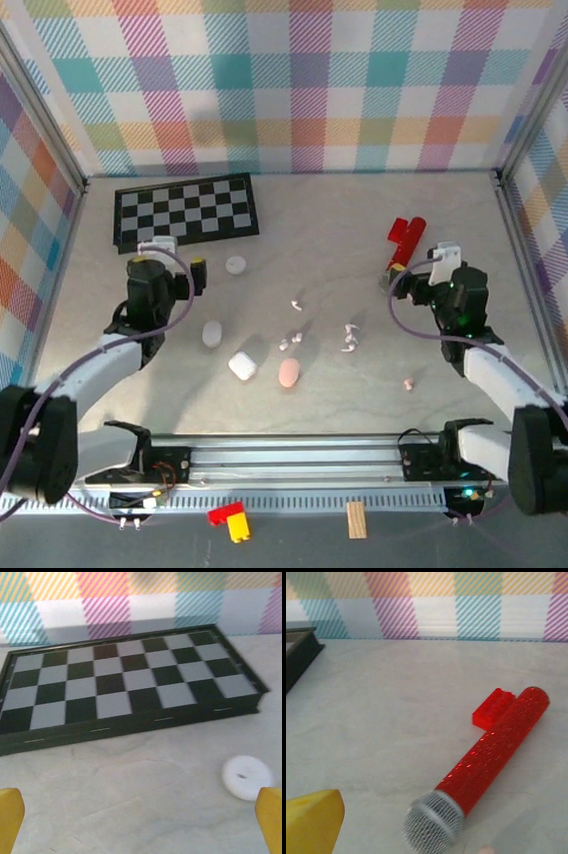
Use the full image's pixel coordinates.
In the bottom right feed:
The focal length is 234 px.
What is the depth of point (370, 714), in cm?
34.5
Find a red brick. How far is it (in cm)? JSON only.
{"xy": [492, 707], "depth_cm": 30.7}
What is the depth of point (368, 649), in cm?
48.2
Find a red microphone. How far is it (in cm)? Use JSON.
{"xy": [490, 754], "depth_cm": 23.8}
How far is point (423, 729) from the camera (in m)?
0.32
